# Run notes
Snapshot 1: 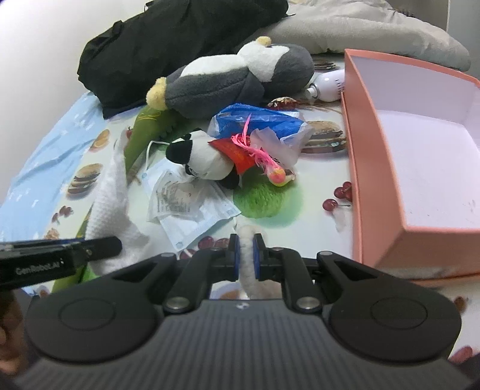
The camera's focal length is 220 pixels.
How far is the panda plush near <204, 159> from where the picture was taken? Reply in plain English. Relative to the camera, the panda plush near <204, 159> sits at a depth of 0.250 m.
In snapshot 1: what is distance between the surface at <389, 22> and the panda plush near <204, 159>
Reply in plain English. In the real scene, the surface at <389, 22> and the panda plush near <204, 159> are separated by 1.106 m, point to point.
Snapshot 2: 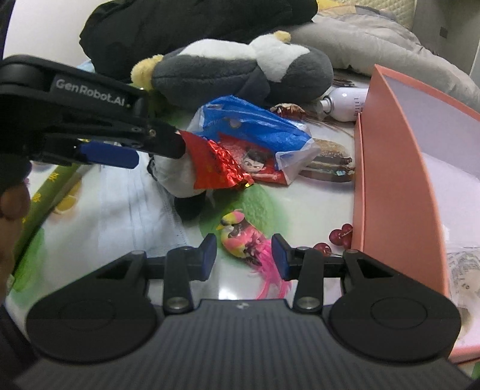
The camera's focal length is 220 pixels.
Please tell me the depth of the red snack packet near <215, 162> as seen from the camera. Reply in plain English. The camera's distance to the red snack packet near <215, 162> comes out to 0.206 m.
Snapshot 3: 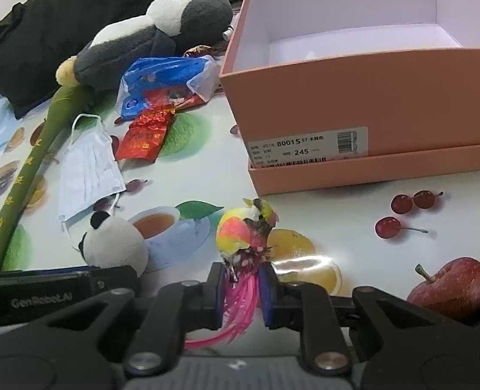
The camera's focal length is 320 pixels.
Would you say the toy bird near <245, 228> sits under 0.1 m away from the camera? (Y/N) N
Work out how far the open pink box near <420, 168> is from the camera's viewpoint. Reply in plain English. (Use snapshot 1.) From the lens, the open pink box near <420, 168> is about 0.255 m away.
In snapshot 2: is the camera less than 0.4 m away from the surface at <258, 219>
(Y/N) Y
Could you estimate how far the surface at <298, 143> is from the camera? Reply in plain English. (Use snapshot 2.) The distance from the camera to the surface at <298, 143> is 0.233 m.
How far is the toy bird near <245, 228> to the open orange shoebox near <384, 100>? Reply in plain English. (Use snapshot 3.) The real-world distance between the toy bird near <245, 228> and the open orange shoebox near <384, 100> is approximately 0.133 m.
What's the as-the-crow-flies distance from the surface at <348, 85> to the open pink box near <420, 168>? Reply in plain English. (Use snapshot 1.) A straight line from the surface at <348, 85> to the open pink box near <420, 168> would be 0.173 m long.
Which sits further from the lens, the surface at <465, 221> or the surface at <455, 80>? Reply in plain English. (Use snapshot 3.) Comparing the surface at <455, 80> with the surface at <465, 221>, the object at greater depth is the surface at <465, 221>.
